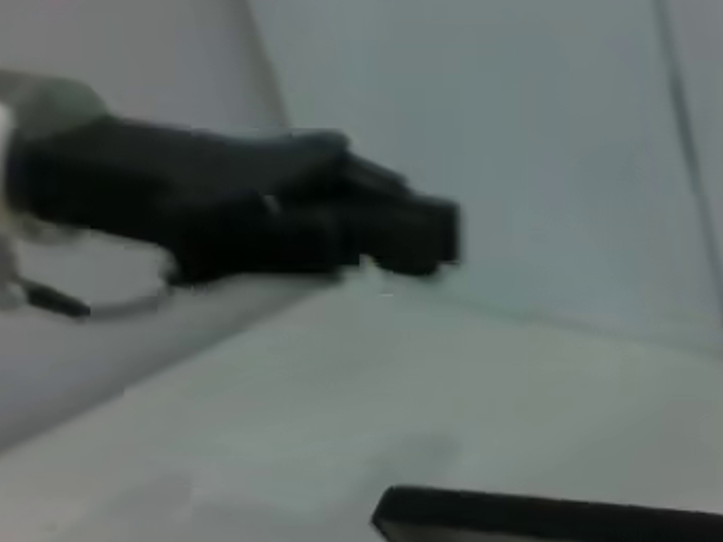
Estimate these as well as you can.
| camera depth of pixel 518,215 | 79.7 centimeters |
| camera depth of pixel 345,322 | 90.8 centimeters |
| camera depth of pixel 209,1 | 94.4 centimeters |
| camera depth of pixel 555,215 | 76.7 centimeters |
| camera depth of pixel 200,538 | 66.9 centimeters |
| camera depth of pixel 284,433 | 76.1 centimeters |
